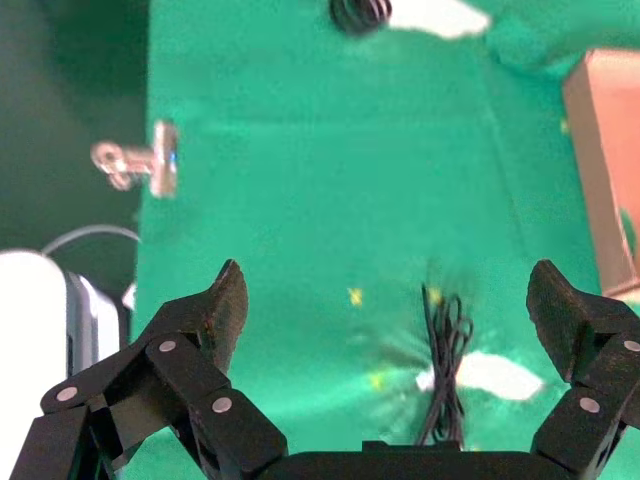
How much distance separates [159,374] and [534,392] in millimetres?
333

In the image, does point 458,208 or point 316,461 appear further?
point 458,208

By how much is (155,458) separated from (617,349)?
1.036ft

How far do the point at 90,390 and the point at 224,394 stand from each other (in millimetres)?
28

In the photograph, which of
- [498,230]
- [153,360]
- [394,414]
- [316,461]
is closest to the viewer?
[316,461]

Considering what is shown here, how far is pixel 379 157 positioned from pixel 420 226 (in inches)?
3.09

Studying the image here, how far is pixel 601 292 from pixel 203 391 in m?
0.396

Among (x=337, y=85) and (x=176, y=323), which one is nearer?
(x=176, y=323)

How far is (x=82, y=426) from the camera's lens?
0.082 metres

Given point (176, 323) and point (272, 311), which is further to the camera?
point (272, 311)

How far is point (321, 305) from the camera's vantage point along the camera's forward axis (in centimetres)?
36.0

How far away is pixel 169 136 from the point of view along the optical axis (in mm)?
395

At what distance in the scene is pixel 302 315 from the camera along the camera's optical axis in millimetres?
357

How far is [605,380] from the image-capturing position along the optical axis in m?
0.081

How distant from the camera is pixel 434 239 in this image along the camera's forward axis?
0.385 metres

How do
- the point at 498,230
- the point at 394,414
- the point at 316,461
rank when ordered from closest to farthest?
1. the point at 316,461
2. the point at 394,414
3. the point at 498,230

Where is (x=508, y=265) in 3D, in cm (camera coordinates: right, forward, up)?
(17.0, 37.8, -2.3)

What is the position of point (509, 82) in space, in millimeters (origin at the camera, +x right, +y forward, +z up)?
(206, 457, 171)

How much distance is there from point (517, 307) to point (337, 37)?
0.330 m

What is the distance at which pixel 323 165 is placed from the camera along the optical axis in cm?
40.8

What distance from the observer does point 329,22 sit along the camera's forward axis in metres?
0.474

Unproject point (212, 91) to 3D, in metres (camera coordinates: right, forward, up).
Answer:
(-0.103, 0.432, 0.144)

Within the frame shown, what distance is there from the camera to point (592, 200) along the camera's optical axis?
38.9cm
